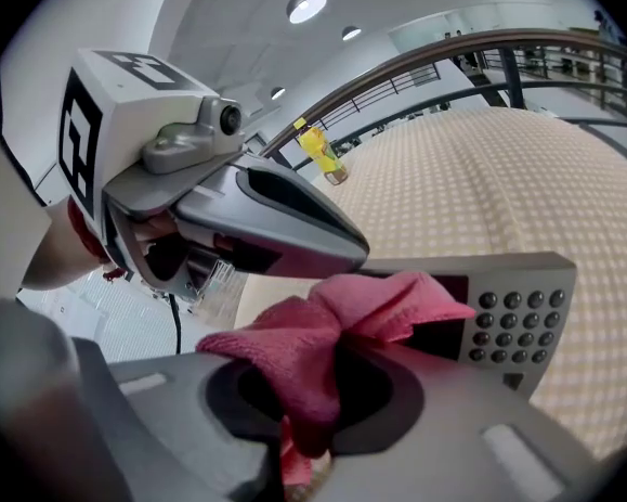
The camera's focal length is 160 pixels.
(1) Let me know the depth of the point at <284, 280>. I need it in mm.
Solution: about 441mm
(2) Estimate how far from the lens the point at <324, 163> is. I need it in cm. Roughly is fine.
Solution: about 49cm
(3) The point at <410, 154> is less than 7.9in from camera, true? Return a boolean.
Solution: false
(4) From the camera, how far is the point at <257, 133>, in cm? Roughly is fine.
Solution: about 654cm
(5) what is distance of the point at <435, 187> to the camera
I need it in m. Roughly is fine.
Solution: about 0.29m
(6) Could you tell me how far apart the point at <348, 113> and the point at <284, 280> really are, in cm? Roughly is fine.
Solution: about 890cm
